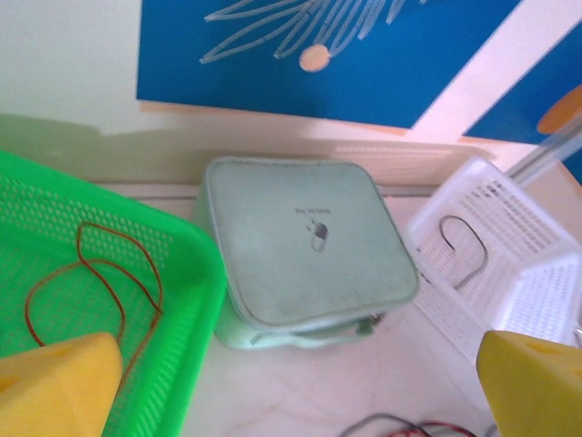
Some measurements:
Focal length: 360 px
Input: Report the depth value at the mint case at (300, 246). No need to be exact. Tell me briefly.
Output: Approximately 42 cm.
Input: Report the depth value at the green basket at (195, 300). No need to be exact. Tell me briefly.
Output: Approximately 36 cm.
Input: Report the depth value at the point at (464, 378). No need to be exact. Tell me briefly.
Output: Approximately 51 cm.
Input: Report the depth value at the white basket at (509, 300). No need to be exact. Tell me briefly.
Output: Approximately 63 cm.
Input: Report the depth value at the point at (495, 137). No need to be exact. Tell me briefly.
Output: Approximately 68 cm.
Input: Report the depth value at the point at (491, 350). No need to be exact. Tell me briefly.
Output: Approximately 9 cm.
Input: Which is farther from the spot the photo was taken from, the point at (371, 395) or the point at (71, 26)? Answer in a sentence.
Output: The point at (371, 395) is further away.
